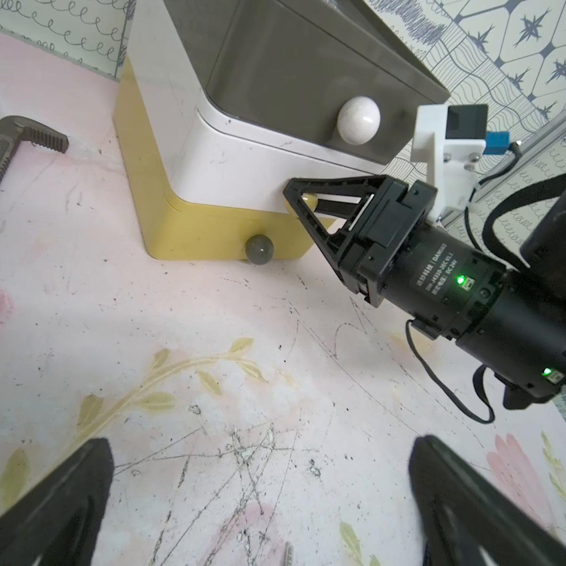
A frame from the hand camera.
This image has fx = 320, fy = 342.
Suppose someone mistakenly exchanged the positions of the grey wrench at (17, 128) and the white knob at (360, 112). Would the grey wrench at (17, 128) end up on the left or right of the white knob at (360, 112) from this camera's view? Right.
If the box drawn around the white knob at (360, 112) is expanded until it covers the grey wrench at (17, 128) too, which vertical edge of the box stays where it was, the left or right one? Right.
